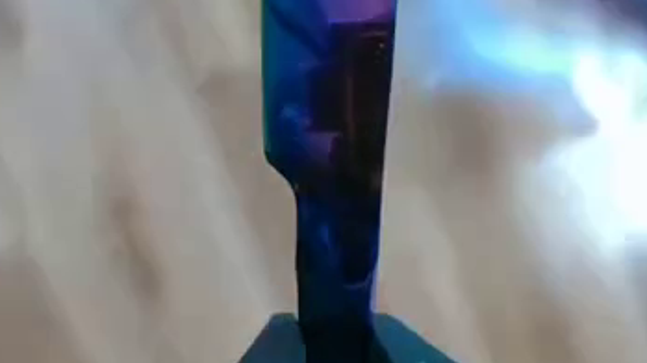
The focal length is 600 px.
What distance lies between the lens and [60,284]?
9.80 inches

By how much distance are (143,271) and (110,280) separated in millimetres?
15

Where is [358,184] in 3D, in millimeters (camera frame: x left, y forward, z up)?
(-5, 88, -1)

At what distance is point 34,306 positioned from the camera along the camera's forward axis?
9.55 inches

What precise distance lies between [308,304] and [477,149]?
285 mm

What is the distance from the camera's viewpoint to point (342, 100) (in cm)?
8.6

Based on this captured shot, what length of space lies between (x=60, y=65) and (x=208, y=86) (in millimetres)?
68

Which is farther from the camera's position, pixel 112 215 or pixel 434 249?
pixel 434 249

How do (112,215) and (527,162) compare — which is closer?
(112,215)

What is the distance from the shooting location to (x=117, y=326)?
10.09 inches

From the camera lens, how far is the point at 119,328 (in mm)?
256

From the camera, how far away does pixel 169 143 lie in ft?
0.921

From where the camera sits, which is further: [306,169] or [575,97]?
[575,97]

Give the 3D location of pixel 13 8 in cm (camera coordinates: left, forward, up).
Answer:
(13.6, 26.0, 7.6)

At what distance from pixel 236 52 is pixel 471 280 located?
0.180 meters

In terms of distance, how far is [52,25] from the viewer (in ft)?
0.873

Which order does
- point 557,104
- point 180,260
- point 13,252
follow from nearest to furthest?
1. point 13,252
2. point 180,260
3. point 557,104

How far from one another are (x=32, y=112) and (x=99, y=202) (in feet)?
0.159

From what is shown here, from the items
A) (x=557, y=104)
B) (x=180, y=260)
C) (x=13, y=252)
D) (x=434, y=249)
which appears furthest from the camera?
(x=557, y=104)

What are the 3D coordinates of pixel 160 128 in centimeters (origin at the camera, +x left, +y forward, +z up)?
(7.7, 28.0, 2.5)

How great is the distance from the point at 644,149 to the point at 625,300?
0.340ft

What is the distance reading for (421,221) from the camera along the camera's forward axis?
13.22 inches

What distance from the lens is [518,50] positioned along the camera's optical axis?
38.4 cm
